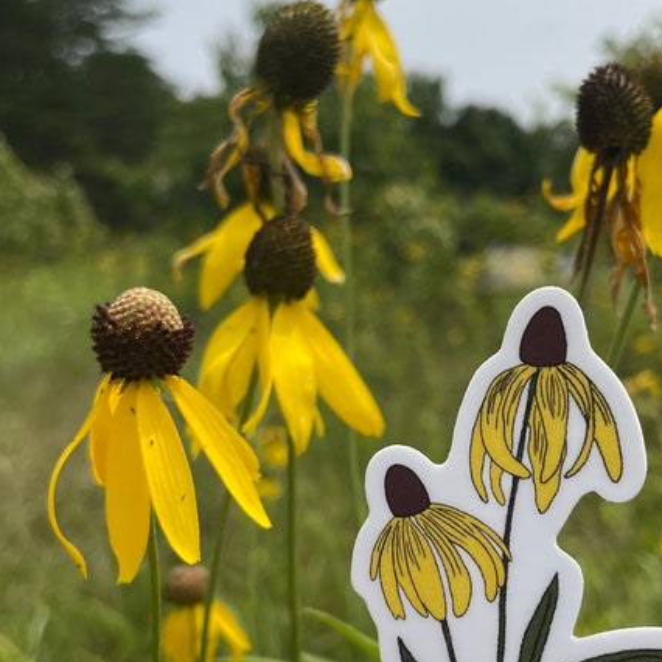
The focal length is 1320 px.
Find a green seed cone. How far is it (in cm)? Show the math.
Pixel: (299, 52)
Edges: (283, 104), (313, 0)
Size in pixels = √((313 - 283)² + (104 - 0)²) = 108 px
True size ≈ 1.9 cm
Depth = focal length × true size / size in pixels = 1320 × 1.9 / 108 = 23.2 cm
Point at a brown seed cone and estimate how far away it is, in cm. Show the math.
Pixel: (140, 336)
Edges: (90, 328), (191, 344)
Size in pixels = √((191 - 90)² + (344 - 328)²) = 102 px
True size ≈ 1.5 cm
Depth = focal length × true size / size in pixels = 1320 × 1.5 / 102 = 19.4 cm
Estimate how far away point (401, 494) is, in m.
0.199
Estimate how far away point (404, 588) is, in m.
0.201
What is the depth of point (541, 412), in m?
0.195
